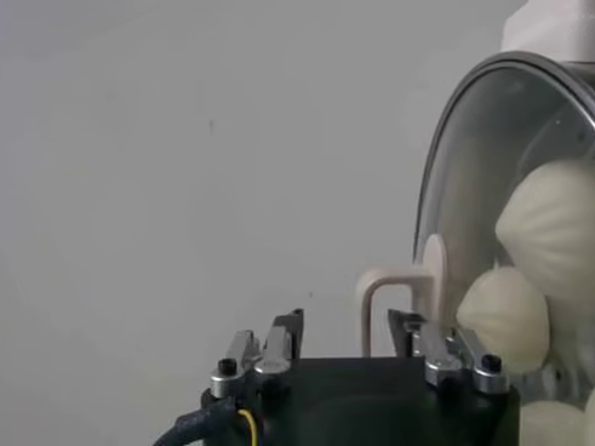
(1) How much greater is the camera distance to the spot at pixel (x=188, y=19) than to the spot at pixel (x=481, y=319)? No need to be exact. Don't use digits.
Solution: twenty-six centimetres
(2) Give me the range from the camera to the spot at pixel (x=10, y=149). No need to be exact. Don't use digits.
Solution: fifty-five centimetres
(3) How far back from the lens is the spot at pixel (x=336, y=121)? No need to be exact. Don't use digits.
Solution: fifty-one centimetres
(4) How far off is the spot at pixel (x=24, y=86) from whoever took this picture? No need to be exact. Don't use digits.
Solution: fifty-five centimetres
(5) What depth does the camera see the spot at pixel (x=43, y=49) at? No need to be exact. Don't use digits.
Solution: fifty-four centimetres
(6) How far back from the lens is the spot at pixel (x=359, y=51)? No need to be exact. Don't use digits.
Solution: fifty-one centimetres
(7) For the log: distance between the spot at pixel (x=43, y=49) and the spot at pixel (x=336, y=121)? No need to be exact. Don't use digits.
Solution: forty centimetres
(8) Please determine how far apart the spot at pixel (x=24, y=86) and the spot at pixel (x=10, y=149) are. No need to be exact. Don't use digits.
Solution: eight centimetres
